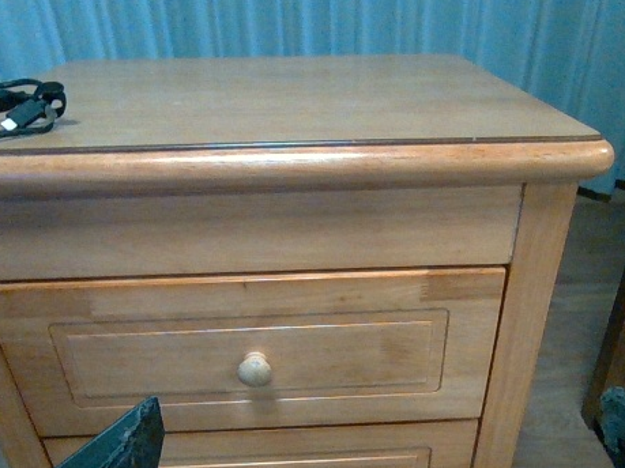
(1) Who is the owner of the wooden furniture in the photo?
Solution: The photo does not indicate who owns the furniture.
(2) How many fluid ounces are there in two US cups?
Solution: 16 fluid ounces
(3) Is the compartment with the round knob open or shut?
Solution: Shut
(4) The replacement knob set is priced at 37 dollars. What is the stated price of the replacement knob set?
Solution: 37 dollars
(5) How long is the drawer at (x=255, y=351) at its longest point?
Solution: 37.0cm
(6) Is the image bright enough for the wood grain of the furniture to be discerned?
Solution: Yes, it is adequately lit
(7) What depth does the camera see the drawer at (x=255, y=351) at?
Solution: 41.1cm
